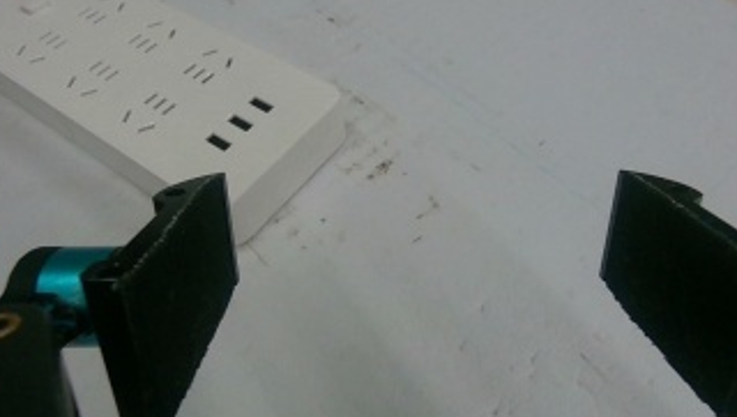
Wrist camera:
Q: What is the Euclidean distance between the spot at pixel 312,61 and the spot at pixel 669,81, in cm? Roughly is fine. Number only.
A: 20
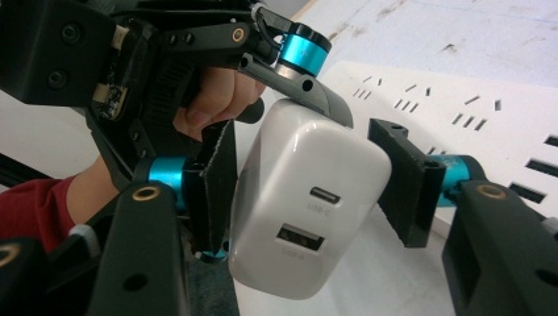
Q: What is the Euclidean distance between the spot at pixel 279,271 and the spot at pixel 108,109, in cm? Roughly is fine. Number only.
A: 11
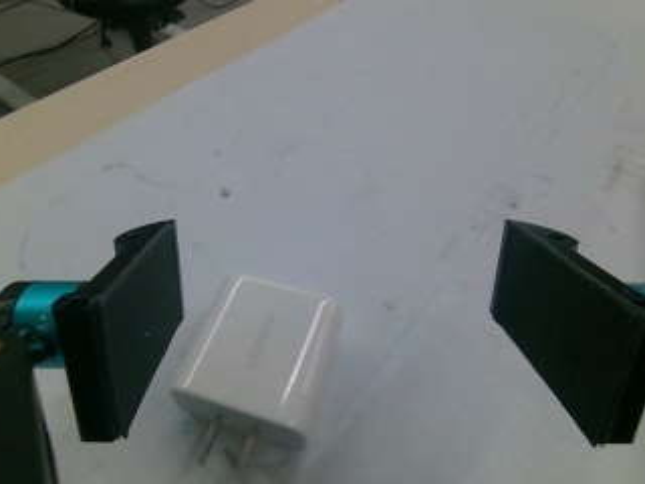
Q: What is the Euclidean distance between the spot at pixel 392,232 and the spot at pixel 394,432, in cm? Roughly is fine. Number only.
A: 9
